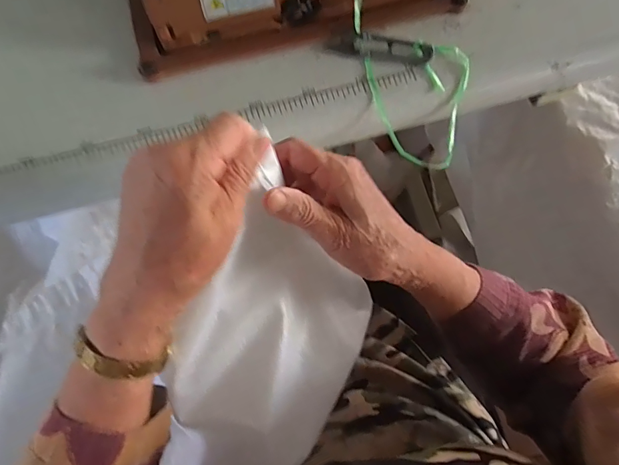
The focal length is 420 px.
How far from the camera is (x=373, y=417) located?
0.41m

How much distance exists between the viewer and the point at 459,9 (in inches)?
16.32

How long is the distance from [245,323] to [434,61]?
298 mm

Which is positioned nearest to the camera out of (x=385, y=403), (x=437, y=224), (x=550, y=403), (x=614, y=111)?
(x=550, y=403)

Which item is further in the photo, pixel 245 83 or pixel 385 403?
pixel 385 403

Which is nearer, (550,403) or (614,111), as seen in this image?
(550,403)

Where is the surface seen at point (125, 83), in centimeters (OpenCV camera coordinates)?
(-17.0, -13.7, 38.6)

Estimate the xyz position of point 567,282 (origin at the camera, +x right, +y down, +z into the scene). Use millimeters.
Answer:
(382, 75, 619)

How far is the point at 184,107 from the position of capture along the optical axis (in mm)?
378

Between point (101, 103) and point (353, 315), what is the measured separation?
11.93 inches

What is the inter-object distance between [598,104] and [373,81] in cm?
43.5

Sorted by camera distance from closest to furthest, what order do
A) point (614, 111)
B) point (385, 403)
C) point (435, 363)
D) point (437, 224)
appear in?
point (385, 403) → point (435, 363) → point (614, 111) → point (437, 224)

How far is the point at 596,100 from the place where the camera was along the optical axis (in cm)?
62.2

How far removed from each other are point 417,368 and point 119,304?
1.121ft

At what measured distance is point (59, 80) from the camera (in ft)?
1.28

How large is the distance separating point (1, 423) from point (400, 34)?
517 millimetres

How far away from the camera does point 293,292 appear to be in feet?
1.16

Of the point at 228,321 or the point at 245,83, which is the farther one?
the point at 245,83

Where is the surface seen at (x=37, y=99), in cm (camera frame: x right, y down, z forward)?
(-24.8, -12.1, 38.1)

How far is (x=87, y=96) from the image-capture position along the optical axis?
15.10 inches

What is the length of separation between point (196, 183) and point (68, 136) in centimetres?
23.1

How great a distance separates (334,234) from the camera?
27.6 cm

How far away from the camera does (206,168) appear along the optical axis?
0.703 ft
